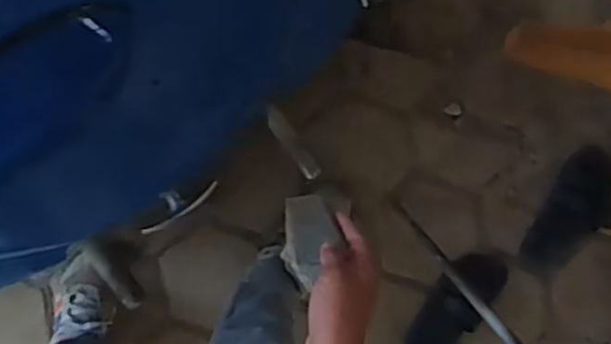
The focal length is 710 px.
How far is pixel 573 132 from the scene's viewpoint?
1345 millimetres

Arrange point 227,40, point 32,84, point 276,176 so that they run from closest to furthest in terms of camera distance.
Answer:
point 32,84
point 227,40
point 276,176

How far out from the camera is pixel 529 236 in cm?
135.8

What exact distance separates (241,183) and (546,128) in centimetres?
58.6

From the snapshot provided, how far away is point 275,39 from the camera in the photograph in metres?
0.96

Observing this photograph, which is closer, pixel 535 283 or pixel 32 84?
pixel 32 84

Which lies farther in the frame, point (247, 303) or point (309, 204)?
point (247, 303)

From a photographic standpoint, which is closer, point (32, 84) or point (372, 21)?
point (32, 84)

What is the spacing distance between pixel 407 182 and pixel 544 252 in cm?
30.0

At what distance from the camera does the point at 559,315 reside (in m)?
1.39

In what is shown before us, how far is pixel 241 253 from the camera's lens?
130.0 cm

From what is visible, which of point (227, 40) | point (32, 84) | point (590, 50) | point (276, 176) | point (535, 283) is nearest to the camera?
point (32, 84)

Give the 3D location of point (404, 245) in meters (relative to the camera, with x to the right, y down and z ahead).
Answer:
(0.191, 0.138, 1.378)

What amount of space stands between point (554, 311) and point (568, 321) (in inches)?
1.35

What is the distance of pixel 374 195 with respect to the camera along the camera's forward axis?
1.31 meters

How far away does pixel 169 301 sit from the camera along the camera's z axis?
135.2 cm

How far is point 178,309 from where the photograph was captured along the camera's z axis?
1.35 m

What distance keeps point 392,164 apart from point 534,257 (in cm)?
34.5

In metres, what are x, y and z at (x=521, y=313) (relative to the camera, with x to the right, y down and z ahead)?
(0.417, 0.270, 1.392)

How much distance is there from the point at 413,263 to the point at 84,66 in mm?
878

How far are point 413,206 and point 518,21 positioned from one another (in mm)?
391

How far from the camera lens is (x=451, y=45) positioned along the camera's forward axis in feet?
4.22

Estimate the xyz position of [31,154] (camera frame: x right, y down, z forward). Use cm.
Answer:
(-25.9, -1.7, 68.2)
